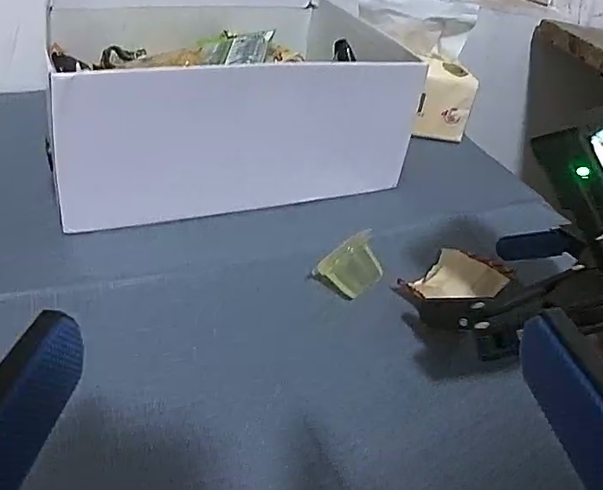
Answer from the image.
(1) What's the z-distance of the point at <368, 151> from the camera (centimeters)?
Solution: 42.1
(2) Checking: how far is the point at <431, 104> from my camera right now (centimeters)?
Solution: 52.4
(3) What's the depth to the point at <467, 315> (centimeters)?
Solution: 28.9
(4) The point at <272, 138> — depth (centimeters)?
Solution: 37.0
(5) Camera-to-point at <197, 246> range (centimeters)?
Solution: 36.5
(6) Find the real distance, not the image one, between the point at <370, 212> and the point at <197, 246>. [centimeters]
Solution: 14.6
